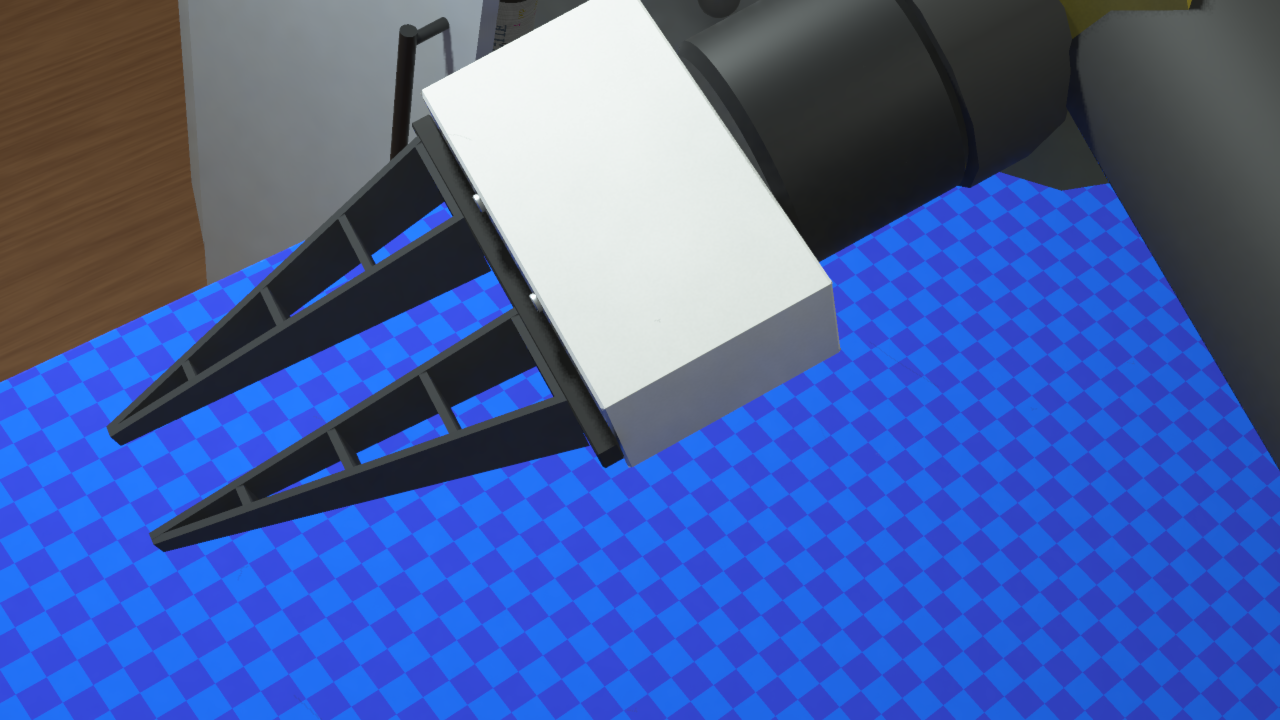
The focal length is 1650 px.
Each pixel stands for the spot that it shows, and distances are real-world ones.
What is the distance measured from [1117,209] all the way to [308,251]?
52.3cm

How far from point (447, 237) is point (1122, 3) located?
177 mm

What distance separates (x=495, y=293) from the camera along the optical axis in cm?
74.0

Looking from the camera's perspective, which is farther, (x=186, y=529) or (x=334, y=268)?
(x=334, y=268)

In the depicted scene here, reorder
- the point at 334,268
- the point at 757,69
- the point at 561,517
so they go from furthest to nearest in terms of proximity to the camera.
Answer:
the point at 561,517 > the point at 334,268 > the point at 757,69

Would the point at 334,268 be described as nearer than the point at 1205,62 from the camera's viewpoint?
No

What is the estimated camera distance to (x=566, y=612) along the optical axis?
25.81 inches

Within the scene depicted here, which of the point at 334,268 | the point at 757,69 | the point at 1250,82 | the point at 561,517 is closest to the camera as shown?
the point at 1250,82

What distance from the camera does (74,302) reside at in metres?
1.571

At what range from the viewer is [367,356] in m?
0.709

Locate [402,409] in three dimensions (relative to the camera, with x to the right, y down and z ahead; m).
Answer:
(-0.060, 0.013, 0.420)

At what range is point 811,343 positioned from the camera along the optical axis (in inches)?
16.37

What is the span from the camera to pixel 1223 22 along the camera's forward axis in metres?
0.377

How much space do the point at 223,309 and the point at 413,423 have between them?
0.308 m

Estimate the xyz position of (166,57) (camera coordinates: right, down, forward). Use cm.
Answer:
(-50.7, -32.4, 176.7)

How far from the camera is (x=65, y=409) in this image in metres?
0.669

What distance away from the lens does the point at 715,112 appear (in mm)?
420

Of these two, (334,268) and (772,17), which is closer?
(772,17)

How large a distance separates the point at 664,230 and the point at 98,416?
350mm

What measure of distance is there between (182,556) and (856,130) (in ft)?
1.168

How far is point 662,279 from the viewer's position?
402mm

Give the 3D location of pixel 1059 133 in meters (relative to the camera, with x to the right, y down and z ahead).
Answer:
(0.109, -0.059, 0.429)

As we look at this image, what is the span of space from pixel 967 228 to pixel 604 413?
18.06 inches
